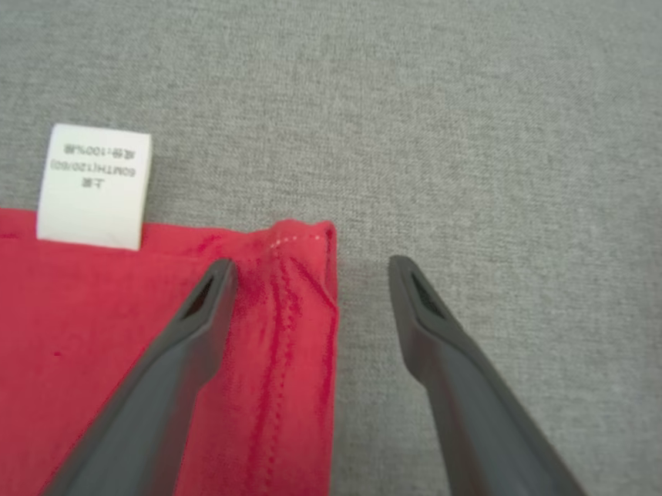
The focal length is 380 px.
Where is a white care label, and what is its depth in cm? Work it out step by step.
Location: (96, 172)
Edge pixels: (87, 244), (101, 128)
Span in the image = √((101 - 87)² + (244 - 128)²) = 117 px
Real span ≈ 3.2 cm
Depth = focal length × real span / span in the image = 380 × 3.2 / 117 = 10.4 cm
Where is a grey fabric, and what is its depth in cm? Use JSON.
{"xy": [490, 110], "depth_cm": 14.1}
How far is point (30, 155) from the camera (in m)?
0.117
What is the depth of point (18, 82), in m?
0.126
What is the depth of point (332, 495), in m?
0.094
